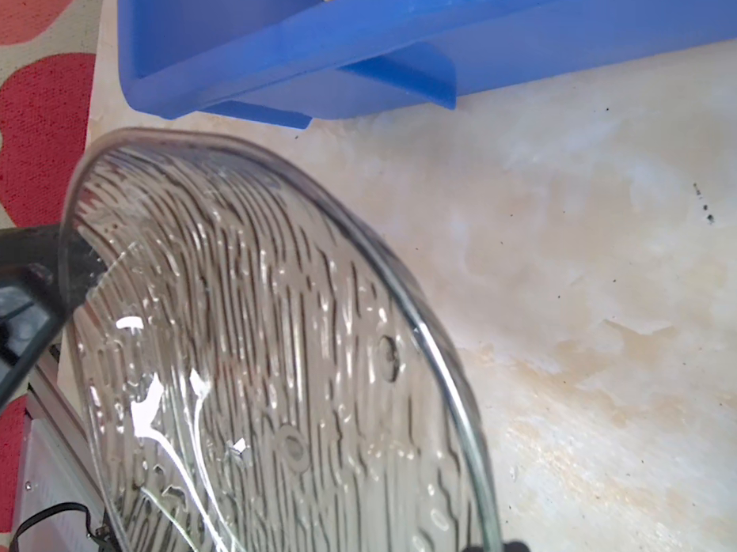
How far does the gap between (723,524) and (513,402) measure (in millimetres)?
90

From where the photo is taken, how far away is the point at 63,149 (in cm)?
60.1

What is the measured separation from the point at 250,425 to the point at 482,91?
0.520 ft

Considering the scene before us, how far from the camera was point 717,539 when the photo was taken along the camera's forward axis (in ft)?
0.53

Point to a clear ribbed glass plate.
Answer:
[267,432]

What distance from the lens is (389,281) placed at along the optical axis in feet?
0.37

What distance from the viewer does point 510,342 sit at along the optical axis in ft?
0.73

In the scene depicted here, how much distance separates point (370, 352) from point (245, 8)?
0.20 m

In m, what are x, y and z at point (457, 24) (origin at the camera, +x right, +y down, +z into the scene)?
(0.022, -0.055, 0.123)

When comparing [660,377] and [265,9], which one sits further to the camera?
[265,9]

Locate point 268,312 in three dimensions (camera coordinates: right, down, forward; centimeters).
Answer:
(-2.3, 0.9, 14.3)

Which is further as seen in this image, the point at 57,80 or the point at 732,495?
the point at 57,80

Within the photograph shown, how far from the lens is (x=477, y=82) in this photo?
0.696ft

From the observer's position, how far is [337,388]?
12.9 centimetres

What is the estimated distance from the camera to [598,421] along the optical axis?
0.19m

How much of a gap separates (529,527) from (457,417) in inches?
5.83

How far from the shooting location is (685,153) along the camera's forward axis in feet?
0.55

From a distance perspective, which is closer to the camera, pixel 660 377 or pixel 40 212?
pixel 660 377
